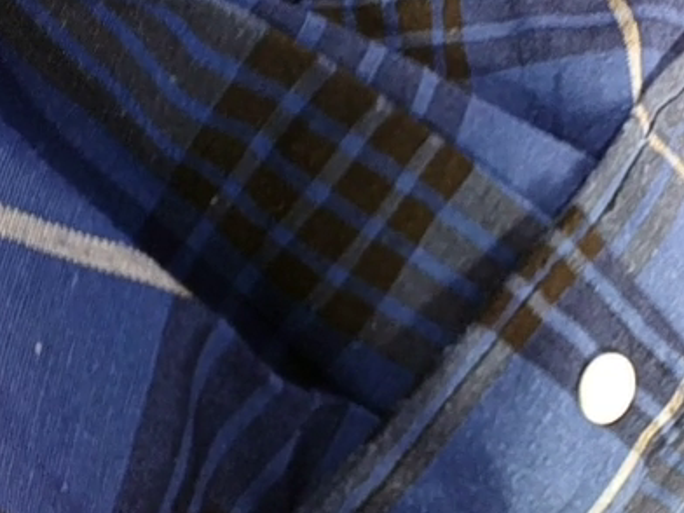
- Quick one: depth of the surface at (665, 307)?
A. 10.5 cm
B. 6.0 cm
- A
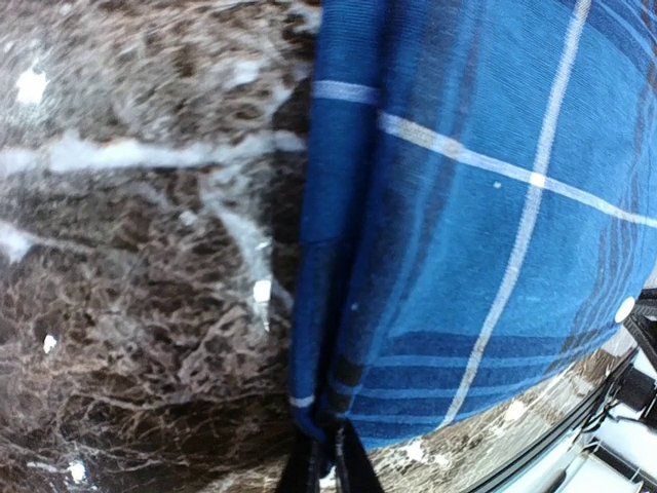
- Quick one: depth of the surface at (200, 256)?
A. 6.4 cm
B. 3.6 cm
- A
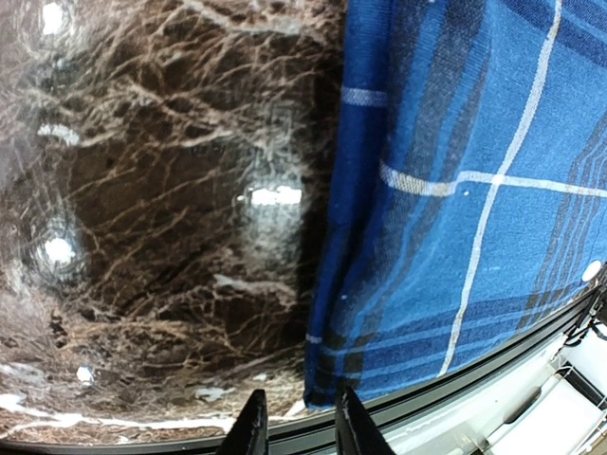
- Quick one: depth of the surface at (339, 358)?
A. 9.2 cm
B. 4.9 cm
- A
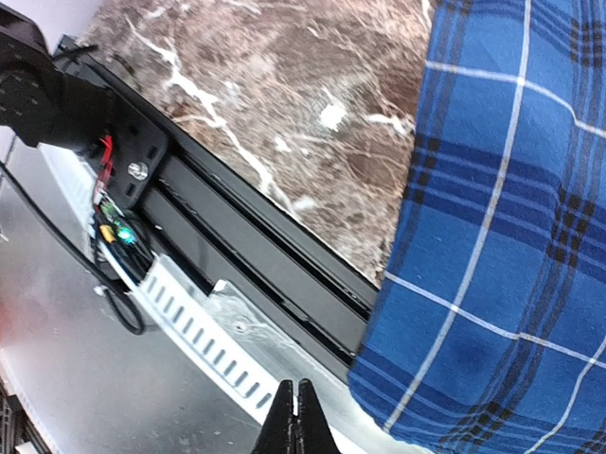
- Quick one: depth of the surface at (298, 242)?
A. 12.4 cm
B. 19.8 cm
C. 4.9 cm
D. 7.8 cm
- B
